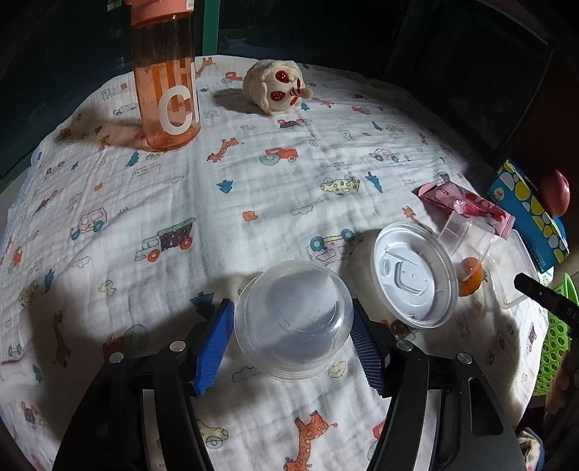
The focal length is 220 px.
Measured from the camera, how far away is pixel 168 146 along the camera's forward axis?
0.22m

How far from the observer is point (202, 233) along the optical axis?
170mm

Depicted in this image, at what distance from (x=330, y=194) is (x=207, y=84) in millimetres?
349

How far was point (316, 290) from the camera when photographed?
0.11 meters

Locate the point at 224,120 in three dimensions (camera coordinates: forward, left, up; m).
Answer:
(0.266, 0.090, 0.176)

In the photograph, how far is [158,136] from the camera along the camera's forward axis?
0.20 meters

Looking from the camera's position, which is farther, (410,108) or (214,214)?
(410,108)

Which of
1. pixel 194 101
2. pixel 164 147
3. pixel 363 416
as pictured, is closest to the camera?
pixel 363 416

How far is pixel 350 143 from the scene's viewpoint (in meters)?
0.28

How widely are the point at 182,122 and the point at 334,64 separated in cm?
51.6

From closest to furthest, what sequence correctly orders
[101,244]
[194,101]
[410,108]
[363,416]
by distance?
[363,416], [101,244], [194,101], [410,108]

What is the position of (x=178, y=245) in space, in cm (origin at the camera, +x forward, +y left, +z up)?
(16.1, 8.7, 0.1)

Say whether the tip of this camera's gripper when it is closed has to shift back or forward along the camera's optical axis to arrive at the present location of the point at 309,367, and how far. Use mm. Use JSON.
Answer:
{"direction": "back", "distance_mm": 24}

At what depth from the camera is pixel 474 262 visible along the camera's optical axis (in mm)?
164

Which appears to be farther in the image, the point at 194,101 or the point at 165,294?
the point at 194,101

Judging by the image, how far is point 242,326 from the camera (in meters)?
0.11

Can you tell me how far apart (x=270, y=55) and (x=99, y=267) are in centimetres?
53.6

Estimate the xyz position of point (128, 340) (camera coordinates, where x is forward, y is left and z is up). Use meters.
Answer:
(0.116, 0.112, -0.066)

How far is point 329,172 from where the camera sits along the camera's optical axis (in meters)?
0.23

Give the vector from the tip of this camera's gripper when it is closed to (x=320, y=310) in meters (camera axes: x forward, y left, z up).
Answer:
(-0.024, -0.016, 0.003)

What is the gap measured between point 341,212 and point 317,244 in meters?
0.04

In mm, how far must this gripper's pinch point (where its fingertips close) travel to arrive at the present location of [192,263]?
79

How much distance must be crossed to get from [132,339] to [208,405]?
0.07 m

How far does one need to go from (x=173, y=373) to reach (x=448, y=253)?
0.23m

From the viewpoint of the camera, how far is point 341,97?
0.38 meters

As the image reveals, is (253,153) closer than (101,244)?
No

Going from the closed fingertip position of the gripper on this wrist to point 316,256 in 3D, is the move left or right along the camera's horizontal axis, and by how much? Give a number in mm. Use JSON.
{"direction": "right", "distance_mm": 21}
